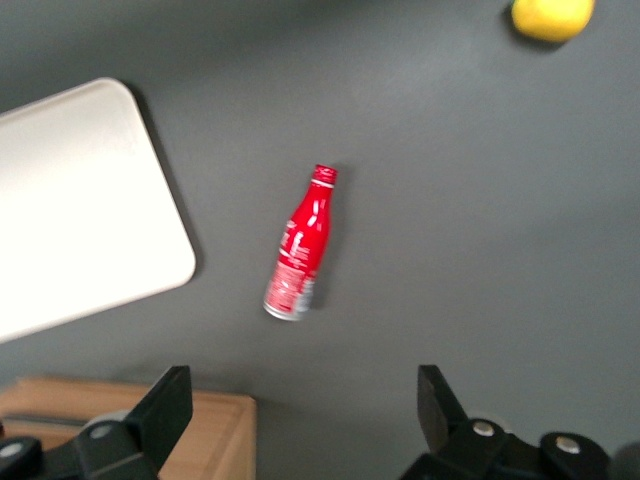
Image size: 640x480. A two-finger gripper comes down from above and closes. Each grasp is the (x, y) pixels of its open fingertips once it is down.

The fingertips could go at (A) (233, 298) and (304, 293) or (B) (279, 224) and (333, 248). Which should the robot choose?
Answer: B

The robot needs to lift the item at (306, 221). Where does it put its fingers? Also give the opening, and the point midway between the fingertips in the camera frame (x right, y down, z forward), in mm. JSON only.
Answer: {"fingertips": [[277, 233], [333, 250]], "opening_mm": 70, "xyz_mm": [-23, 2, 459]}

